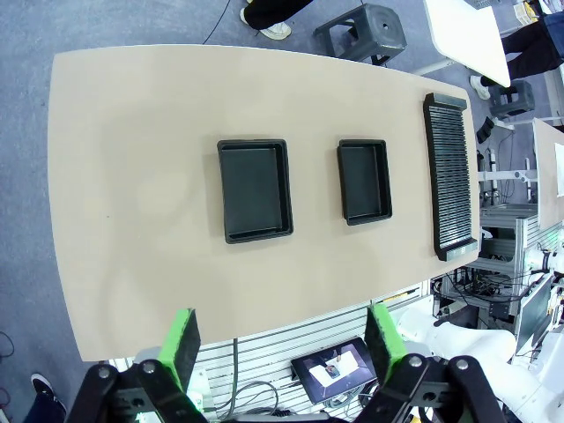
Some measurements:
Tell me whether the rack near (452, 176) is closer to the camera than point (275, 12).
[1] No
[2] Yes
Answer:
[2] Yes
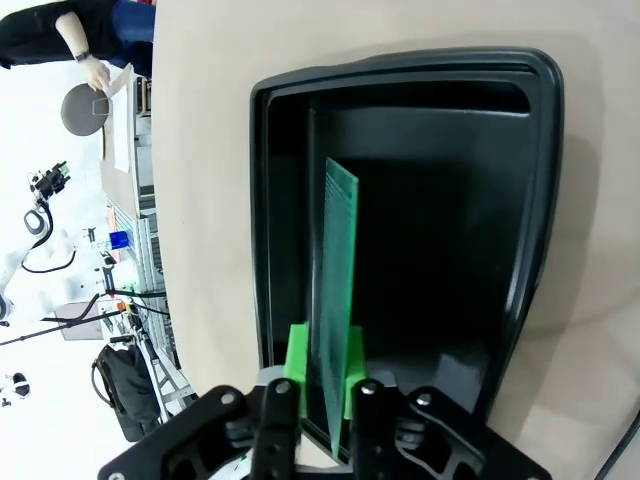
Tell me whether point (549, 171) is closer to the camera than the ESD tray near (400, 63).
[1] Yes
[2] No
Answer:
[1] Yes
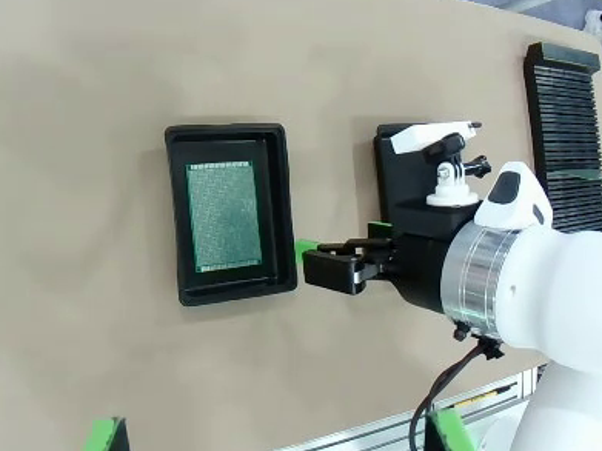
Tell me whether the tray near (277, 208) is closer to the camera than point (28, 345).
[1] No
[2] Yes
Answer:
[1] No
